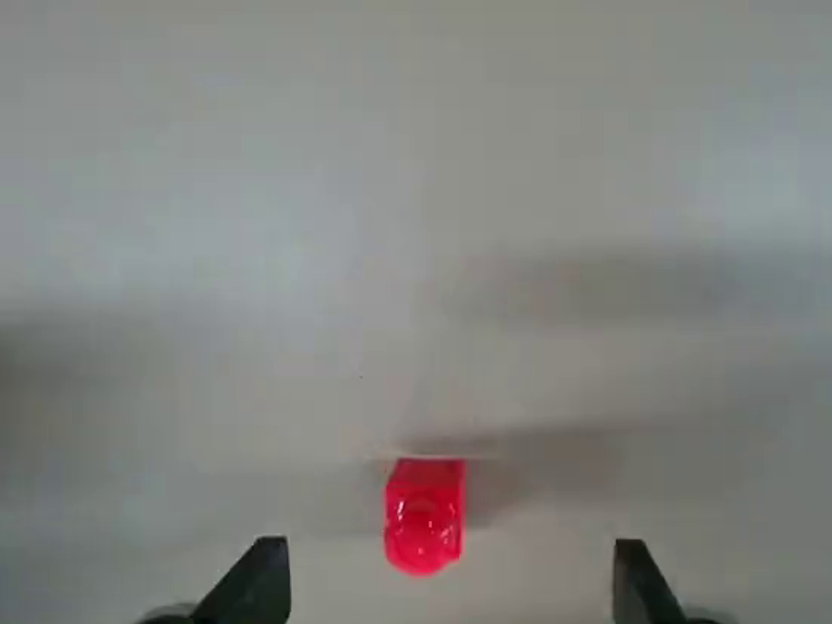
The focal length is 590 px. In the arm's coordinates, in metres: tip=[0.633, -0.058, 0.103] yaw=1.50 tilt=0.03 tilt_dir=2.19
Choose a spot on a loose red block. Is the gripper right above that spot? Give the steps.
Loose red block: at (426, 512)
Spot straight below the gripper: (465, 452)
Error right in the image ≈ -0.015 m
Error up in the image ≈ -0.015 m
Image right, in the arm's axes = (cos(yaw), sin(yaw)) = (cos(1.50), sin(1.50)) = (0.071, 0.997)
Image up, in the arm's axes = (-sin(yaw), cos(yaw)) = (-0.997, 0.071)
Move = error right × image right + error up × image up = -0.015 × (0.071, 0.997) + (-0.015) × (-0.997, 0.071) = (0.014, -0.016) m
Target = tip + move = (0.633, -0.058) + (0.014, -0.016) = (0.647, -0.074) m
Length of the move = √(0.014² + (-0.016)²) = 0.021 m
Lined up (within 0.02 m)? 0.021 ≥ 0.02, so no
